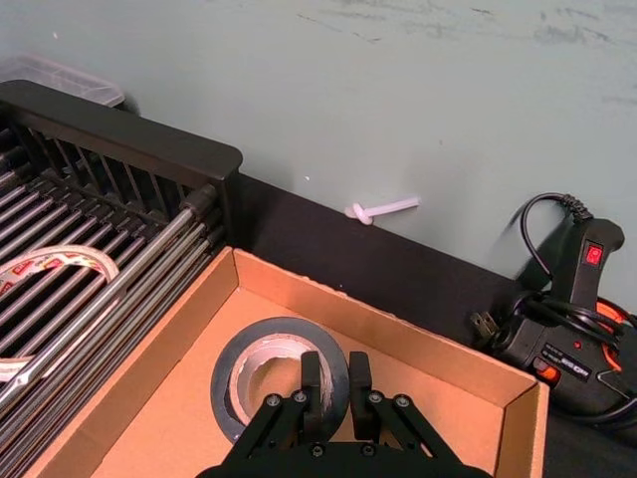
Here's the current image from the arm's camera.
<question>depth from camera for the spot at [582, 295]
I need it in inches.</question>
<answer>8.7 in.</answer>
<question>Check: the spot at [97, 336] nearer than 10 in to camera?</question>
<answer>Yes.</answer>
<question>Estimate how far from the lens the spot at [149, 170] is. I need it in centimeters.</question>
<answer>26.2 cm.</answer>
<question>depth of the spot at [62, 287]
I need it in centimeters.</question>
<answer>26.7 cm.</answer>
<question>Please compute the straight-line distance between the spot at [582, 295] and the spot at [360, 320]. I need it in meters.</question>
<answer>0.128 m.</answer>
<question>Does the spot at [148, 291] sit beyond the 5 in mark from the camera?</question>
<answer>Yes.</answer>
